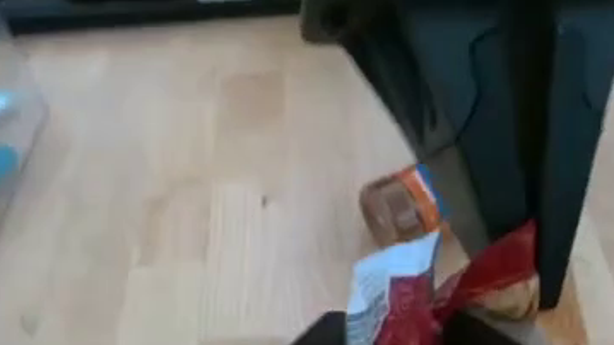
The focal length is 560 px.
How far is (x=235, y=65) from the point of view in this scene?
434 millimetres

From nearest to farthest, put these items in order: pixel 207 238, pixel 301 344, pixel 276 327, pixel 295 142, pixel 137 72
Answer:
pixel 301 344, pixel 276 327, pixel 207 238, pixel 295 142, pixel 137 72

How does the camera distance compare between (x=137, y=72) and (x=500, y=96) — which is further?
(x=137, y=72)

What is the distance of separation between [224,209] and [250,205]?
0.016 meters

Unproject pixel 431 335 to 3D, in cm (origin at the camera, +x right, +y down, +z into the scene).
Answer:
(2.2, 2.8, 9.2)

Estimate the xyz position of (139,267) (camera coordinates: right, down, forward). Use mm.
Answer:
(-99, 57, 329)

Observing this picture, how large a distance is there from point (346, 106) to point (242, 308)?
16.4cm

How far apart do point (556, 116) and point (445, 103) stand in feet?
0.063

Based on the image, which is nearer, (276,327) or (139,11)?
(276,327)

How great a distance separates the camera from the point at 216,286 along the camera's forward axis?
0.317 meters

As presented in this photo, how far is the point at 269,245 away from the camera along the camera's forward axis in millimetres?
331

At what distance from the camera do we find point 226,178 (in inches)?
14.40

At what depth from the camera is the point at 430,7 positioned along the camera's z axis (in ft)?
0.295

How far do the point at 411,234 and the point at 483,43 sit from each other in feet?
0.702

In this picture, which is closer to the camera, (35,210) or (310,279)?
(310,279)

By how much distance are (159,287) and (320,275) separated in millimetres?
93

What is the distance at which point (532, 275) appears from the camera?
0.093m

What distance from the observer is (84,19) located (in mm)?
473

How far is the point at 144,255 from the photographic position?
0.334m

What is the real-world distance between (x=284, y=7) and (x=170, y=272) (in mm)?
241

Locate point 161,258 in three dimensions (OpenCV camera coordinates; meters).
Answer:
(-0.086, 0.052, 0.332)

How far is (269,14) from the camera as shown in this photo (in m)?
0.465

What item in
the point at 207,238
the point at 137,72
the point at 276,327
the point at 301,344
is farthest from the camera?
the point at 137,72
